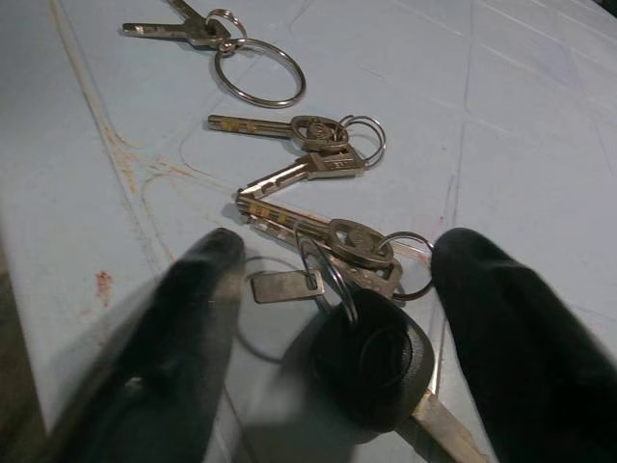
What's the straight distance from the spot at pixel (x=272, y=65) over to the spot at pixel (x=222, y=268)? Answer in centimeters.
12.0 centimeters
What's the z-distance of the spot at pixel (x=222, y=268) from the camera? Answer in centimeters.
8.9 centimeters
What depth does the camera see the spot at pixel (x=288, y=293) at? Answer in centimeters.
11.5 centimeters
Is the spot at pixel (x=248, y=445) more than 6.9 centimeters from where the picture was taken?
yes
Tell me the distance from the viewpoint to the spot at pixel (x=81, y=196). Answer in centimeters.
11.0 centimeters
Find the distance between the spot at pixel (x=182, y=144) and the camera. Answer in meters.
0.132 meters
